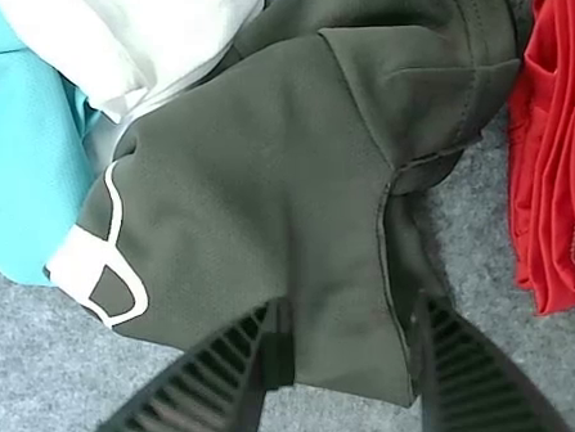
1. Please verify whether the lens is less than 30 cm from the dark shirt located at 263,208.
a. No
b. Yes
b. Yes
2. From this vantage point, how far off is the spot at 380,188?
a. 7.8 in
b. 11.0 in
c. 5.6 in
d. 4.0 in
a. 7.8 in
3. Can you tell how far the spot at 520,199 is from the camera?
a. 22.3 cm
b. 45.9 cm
a. 22.3 cm
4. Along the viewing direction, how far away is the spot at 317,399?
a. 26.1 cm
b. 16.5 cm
a. 26.1 cm
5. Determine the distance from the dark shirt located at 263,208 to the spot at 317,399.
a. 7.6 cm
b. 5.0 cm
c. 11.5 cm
c. 11.5 cm
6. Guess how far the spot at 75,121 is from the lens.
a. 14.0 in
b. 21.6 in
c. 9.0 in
c. 9.0 in
